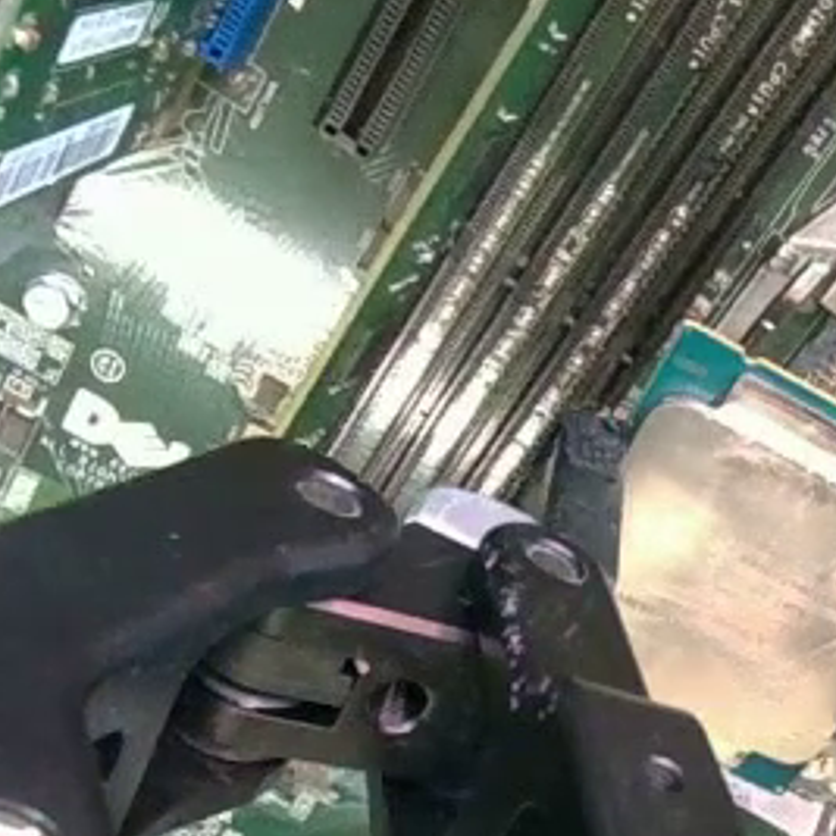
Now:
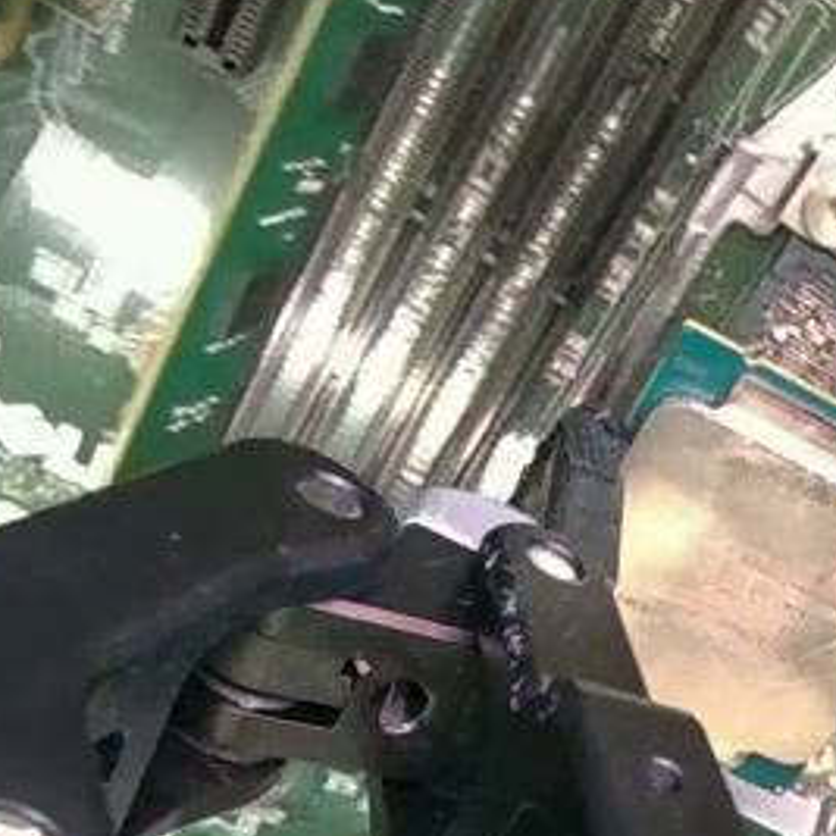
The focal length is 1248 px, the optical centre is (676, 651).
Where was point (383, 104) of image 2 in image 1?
[489, 188]
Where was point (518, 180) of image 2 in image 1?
[599, 256]
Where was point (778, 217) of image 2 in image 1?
[819, 300]
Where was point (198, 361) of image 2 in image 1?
[321, 401]
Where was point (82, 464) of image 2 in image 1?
hidden
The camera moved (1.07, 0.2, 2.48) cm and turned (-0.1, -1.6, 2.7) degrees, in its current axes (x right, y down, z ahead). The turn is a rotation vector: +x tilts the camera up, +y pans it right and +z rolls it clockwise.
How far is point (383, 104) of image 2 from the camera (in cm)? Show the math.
Match in image 1: (489, 188)
Lens distortion: small
Without the rotation = (489, 188) rotated by (0.1, 1.6, -2.7) degrees = (503, 196)
Shift in x = 503 - 383 = 120 px
Pixels from centre = 503 - 676 = -173 px
Depth = (focal length · move right - pixels from centre · move ahead) / shift = (1248 · 1.07 - (-173) · 2.48) / 120 = (1335.36 - (-429.04)) / 120 = 1764.4 / 120 = 14.7 cm
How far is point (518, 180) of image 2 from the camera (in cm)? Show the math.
Match in image 1: (599, 256)
Lens distortion: small
Without the rotation = (599, 256) rotated by (0.1, 1.6, -2.7) degrees = (615, 257)
Shift in x = 615 - 518 = 97 px
Pixels from centre = 615 - 676 = -61 px
Depth = (focal length · move right - pixels from centre · move ahead) / shift = (1248 · 1.07 - (-61) · 2.48) / 97 = (1335.36 - (-151.28)) / 97 = 1486.64 / 97 = 15.3 cm
